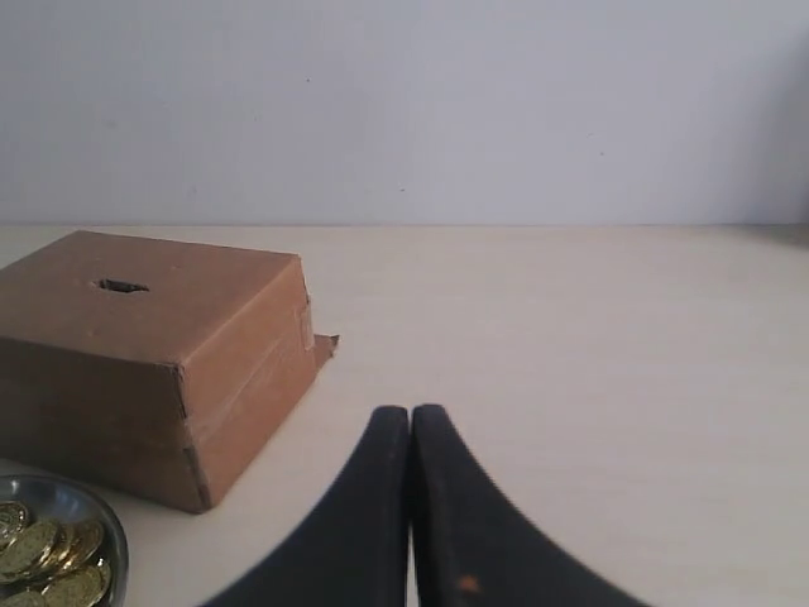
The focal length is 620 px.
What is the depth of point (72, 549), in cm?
34.6
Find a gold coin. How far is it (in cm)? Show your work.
Pixel: (80, 588)
Opposite edges: (47, 586), (103, 586)
Apparent span = 103 − 47 = 56 px
Physical span ≈ 2.9 cm
Distance from the camera = focal length × physical span / apparent span = 620 × 2.9 / 56 = 32.1 cm
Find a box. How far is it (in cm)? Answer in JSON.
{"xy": [156, 357], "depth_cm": 32.9}
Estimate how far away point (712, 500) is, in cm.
36.4
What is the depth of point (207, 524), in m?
0.371
